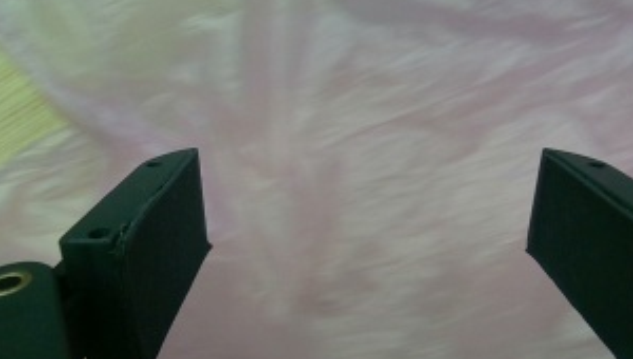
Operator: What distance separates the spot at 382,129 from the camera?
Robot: about 164mm
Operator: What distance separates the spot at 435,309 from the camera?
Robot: about 130mm
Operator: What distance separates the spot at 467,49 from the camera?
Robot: about 181mm
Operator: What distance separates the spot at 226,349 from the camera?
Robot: about 130mm
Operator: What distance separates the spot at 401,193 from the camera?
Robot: about 150mm
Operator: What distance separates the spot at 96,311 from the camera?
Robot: about 70mm
